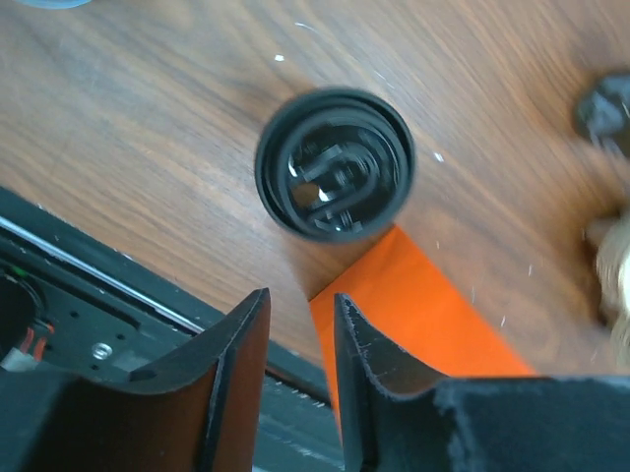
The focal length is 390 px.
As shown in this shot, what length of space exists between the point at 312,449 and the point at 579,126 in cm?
42.8

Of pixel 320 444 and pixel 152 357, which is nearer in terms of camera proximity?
pixel 152 357

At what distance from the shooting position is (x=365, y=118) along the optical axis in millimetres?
194

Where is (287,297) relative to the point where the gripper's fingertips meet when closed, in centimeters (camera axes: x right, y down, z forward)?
(-2.3, 2.9, 20.6)

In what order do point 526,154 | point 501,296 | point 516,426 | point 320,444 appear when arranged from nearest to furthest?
point 516,426, point 526,154, point 501,296, point 320,444

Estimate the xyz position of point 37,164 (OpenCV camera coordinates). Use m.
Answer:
(-0.199, -0.052, 0.267)

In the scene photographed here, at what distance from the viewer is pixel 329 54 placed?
27.4 centimetres

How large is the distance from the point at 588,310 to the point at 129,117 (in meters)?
0.507

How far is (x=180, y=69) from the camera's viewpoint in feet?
0.852

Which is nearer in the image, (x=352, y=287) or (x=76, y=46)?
(x=76, y=46)

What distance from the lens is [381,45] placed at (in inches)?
10.95

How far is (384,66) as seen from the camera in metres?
0.285

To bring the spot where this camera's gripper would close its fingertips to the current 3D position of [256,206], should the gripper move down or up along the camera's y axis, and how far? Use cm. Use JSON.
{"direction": "up", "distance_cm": 5.1}

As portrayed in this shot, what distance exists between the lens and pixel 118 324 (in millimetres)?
322

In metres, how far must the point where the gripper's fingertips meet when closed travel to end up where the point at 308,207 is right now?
0.072

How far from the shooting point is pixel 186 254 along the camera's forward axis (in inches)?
12.46

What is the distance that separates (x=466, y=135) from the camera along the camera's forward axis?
32.0 cm

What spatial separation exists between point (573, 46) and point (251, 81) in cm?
25.9

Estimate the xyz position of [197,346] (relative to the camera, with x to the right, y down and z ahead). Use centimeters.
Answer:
(-3.0, 2.6, 9.2)

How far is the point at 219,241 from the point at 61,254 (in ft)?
0.396

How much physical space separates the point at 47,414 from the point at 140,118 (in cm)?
27.7

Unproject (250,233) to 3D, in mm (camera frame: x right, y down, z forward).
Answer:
(-59, -5, 320)

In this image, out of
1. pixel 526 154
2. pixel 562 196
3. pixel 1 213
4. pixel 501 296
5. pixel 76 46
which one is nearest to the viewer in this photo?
pixel 76 46

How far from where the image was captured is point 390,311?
27.4cm

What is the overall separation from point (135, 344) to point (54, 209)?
132 mm

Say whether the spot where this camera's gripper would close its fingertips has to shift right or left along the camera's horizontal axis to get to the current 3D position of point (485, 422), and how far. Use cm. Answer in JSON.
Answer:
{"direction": "right", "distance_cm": 2.2}

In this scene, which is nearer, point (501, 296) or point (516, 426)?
point (516, 426)
